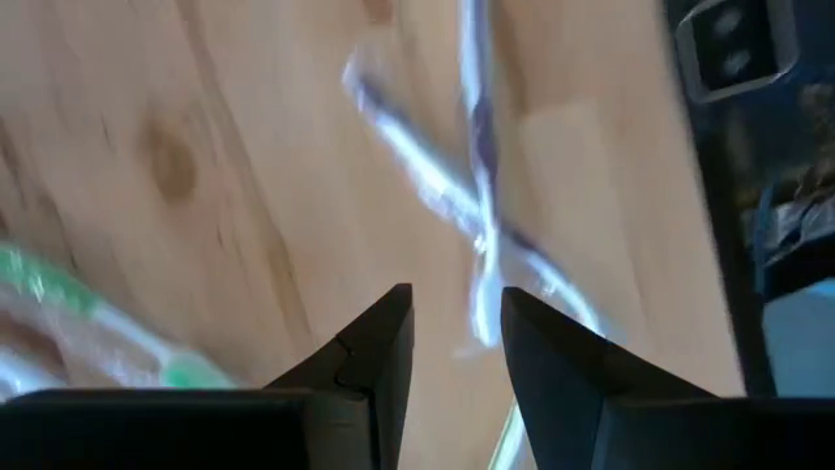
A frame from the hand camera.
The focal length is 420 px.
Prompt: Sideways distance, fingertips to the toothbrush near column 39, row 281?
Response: 6.1 inches to the left

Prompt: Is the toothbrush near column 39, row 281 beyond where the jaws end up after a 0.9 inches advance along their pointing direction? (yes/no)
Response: Yes

